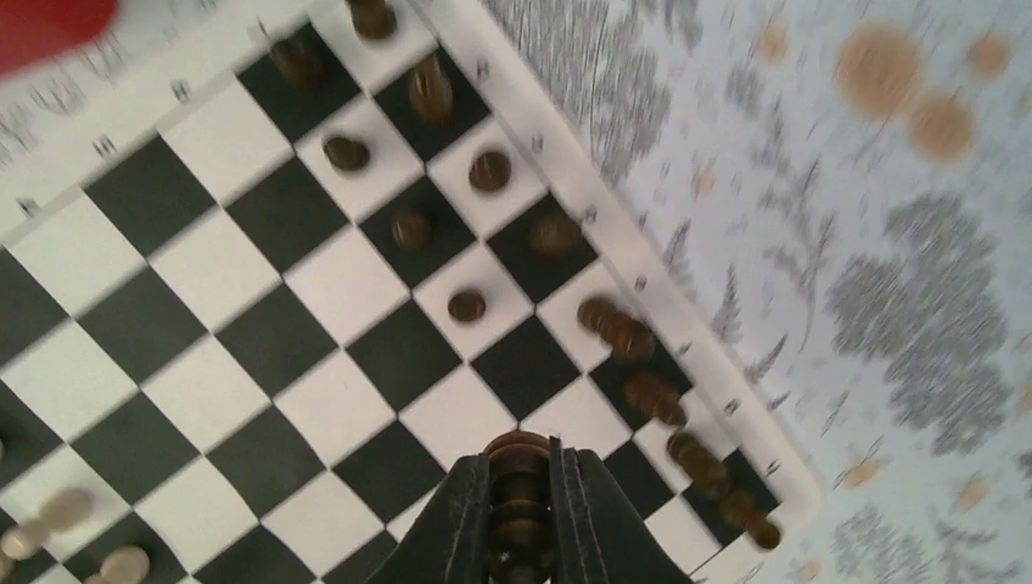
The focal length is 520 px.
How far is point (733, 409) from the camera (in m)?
0.241
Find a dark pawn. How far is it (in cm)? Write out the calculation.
Location: (346, 151)
Endpoints: (324, 147), (369, 161)
Apparent size = √((369 − 324)² + (161 − 147)²) = 47 px
Physical size ≈ 1.8 cm
Depth = focal length × physical size / apparent size = 520 × 1.8 / 47 = 19.9 cm
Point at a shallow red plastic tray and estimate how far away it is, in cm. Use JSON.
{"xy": [44, 24], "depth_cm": 18.2}
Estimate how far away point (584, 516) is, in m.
0.065
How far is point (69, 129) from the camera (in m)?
0.200
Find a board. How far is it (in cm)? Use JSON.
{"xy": [248, 383], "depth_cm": 21.7}
